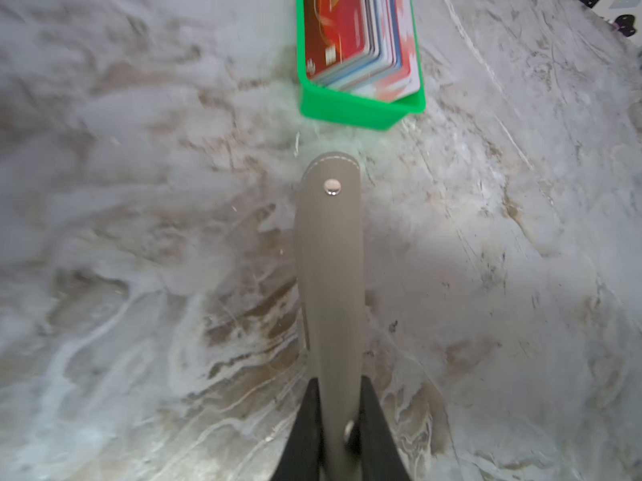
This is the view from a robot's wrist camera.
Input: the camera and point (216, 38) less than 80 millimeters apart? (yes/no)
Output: No.
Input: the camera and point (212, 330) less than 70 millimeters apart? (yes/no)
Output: No.
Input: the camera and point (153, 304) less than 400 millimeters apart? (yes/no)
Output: Yes.
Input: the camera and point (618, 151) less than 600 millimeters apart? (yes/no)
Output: Yes.
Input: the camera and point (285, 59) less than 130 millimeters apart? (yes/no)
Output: No.
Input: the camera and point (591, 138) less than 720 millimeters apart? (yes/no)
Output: Yes.
